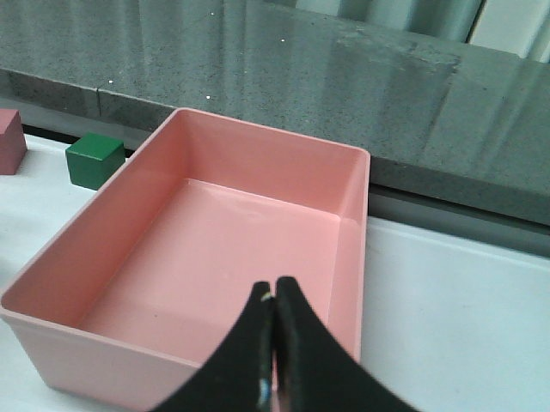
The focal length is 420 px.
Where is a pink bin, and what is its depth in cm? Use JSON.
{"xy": [224, 203], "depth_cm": 53.2}
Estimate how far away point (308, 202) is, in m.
0.55
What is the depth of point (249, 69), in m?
0.67
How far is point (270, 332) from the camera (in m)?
0.09
